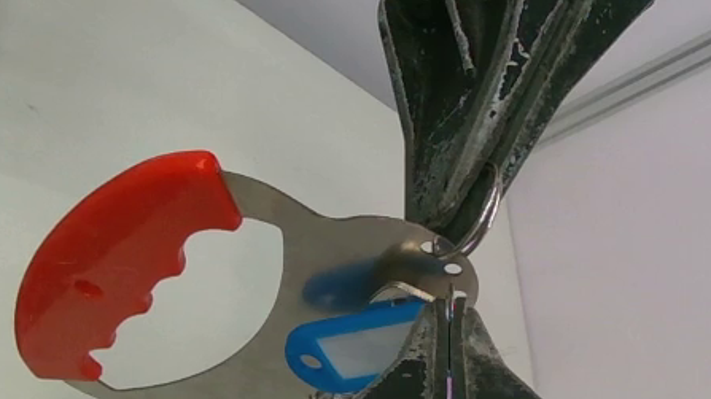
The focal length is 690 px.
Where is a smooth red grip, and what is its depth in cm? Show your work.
Pixel: (110, 250)
Edges: (68, 213), (150, 288)
Apparent span = sqrt((150 - 68)^2 + (288 - 213)^2) = 111 px
True span: about 2.5 cm
Distance from the camera = focal length * true span / apparent span = 690 * 2.5 / 111 = 15.5 cm
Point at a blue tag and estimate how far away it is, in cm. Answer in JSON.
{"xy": [344, 348], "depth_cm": 16.4}
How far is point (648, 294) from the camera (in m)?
0.859
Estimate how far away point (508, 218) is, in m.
1.034
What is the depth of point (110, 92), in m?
0.528
